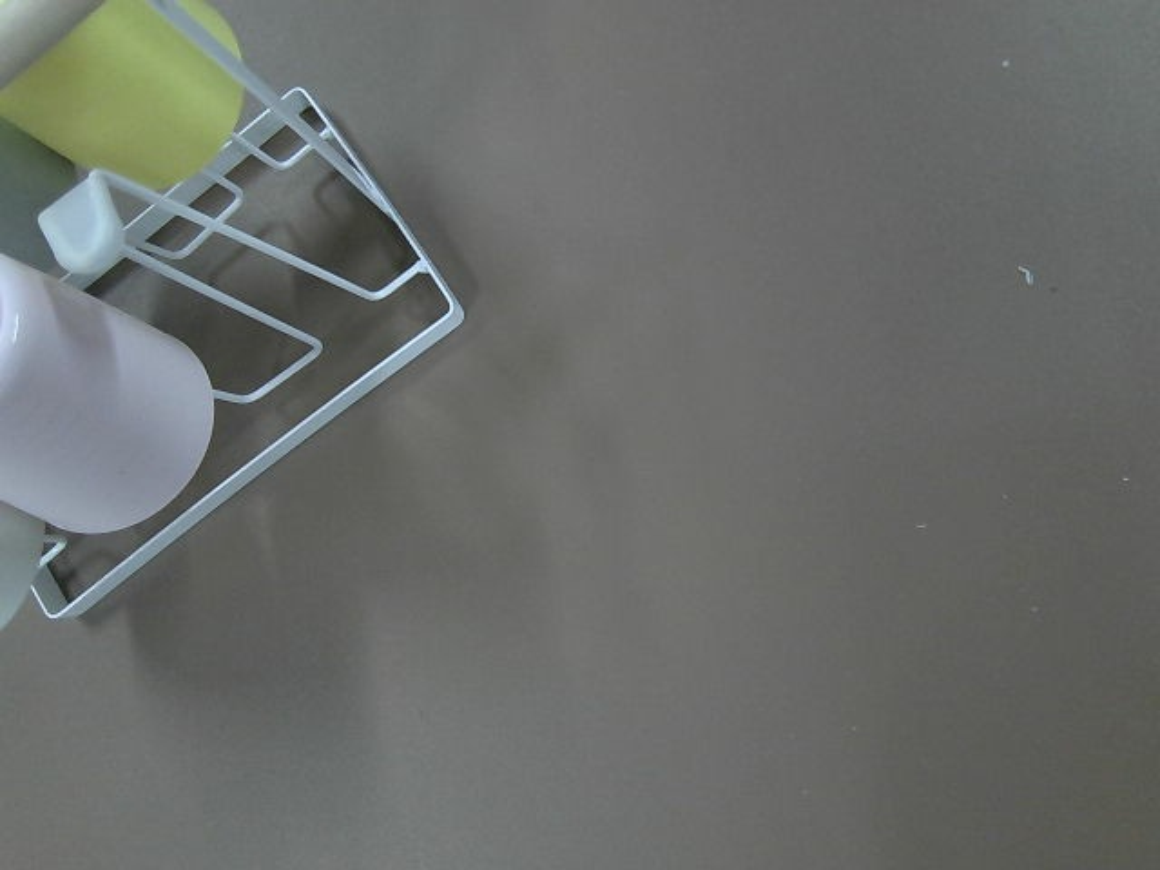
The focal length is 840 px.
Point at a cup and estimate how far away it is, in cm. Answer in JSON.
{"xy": [106, 399], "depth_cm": 24.9}
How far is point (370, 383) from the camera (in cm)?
36.5
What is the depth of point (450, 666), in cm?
35.0
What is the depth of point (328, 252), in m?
0.378
